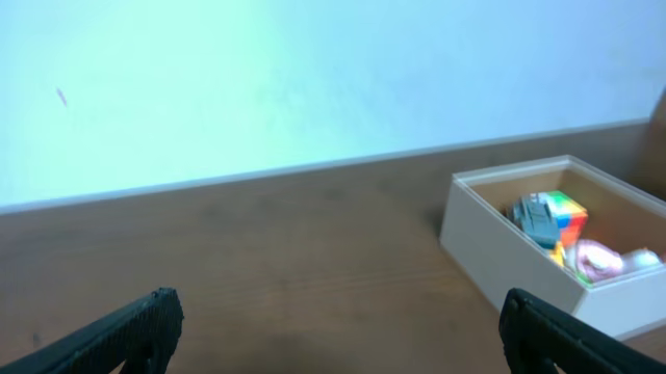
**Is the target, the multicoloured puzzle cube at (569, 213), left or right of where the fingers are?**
right

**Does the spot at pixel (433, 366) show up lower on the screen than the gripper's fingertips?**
yes

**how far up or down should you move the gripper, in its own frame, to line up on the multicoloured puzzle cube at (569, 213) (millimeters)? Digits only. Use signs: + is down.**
146

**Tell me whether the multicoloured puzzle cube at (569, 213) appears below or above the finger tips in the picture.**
above

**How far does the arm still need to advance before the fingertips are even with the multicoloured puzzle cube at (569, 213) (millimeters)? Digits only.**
301

